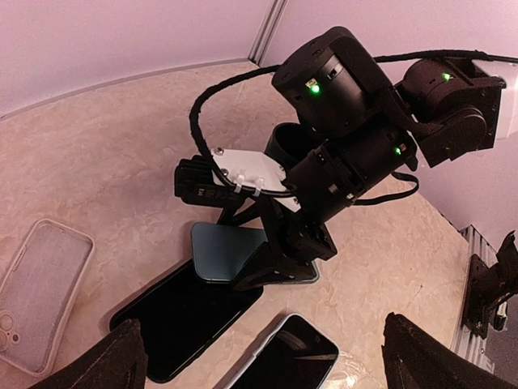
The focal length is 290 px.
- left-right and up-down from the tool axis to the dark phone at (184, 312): left by 70 mm; down by 116 mm
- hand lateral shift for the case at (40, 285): left by 211 mm
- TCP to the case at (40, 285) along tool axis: 88 mm
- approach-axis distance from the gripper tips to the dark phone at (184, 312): 108 mm
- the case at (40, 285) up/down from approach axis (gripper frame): down by 83 mm
